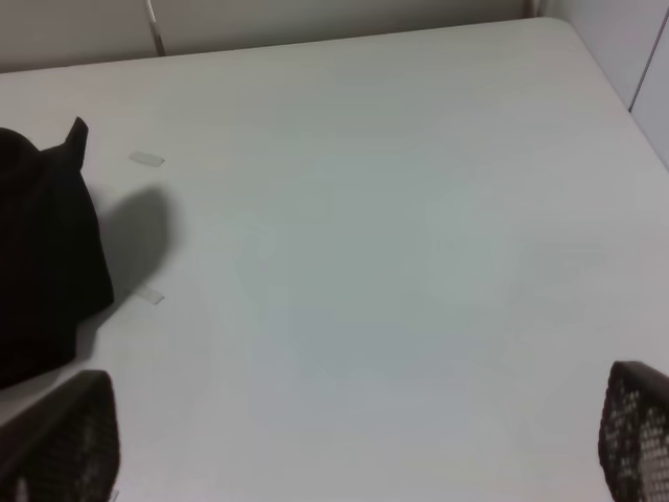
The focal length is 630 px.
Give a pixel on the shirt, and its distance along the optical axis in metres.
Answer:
[42,263], 0.416 metres

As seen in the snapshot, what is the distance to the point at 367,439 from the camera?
39.1 cm

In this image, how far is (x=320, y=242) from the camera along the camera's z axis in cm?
49.7

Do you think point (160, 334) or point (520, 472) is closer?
point (520, 472)

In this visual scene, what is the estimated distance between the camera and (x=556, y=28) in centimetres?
68.3

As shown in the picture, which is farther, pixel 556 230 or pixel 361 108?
pixel 361 108

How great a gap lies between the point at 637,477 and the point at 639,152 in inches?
20.24

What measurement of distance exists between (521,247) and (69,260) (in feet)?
1.07

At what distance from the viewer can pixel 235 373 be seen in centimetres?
42.3

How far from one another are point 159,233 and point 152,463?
189 mm

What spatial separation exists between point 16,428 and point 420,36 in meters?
0.66

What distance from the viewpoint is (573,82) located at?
0.62 m

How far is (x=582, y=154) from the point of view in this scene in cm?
55.5

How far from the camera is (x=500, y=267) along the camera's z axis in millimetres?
476

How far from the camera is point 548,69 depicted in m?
0.64

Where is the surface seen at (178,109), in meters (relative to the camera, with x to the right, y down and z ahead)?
(-0.151, -0.136, 0.610)

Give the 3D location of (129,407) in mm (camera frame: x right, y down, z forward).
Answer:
(-133, 99, 410)

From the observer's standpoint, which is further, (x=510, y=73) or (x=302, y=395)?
(x=510, y=73)
